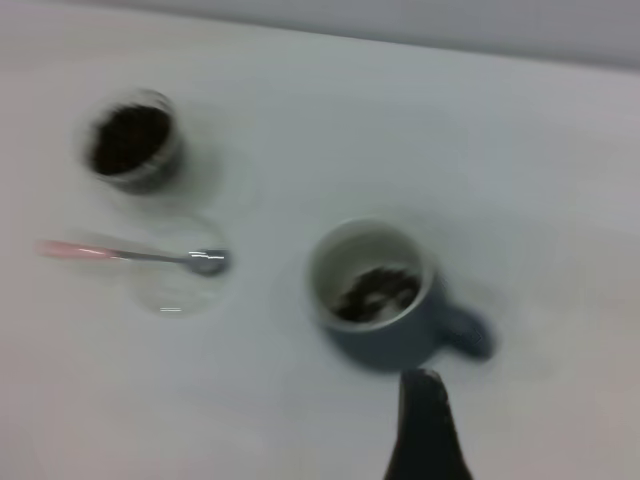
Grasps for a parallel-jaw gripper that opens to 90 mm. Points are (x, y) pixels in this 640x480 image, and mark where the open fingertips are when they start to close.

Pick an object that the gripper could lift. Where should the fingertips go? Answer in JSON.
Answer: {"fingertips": [[331, 353], [442, 264]]}

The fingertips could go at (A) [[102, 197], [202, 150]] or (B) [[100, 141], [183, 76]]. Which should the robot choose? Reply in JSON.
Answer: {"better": "A", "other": "slips"}

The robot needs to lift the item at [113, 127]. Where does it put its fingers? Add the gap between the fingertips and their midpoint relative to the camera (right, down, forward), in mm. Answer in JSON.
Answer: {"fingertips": [[103, 192], [188, 122]], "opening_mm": 90, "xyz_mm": [-138, -73, 501]}

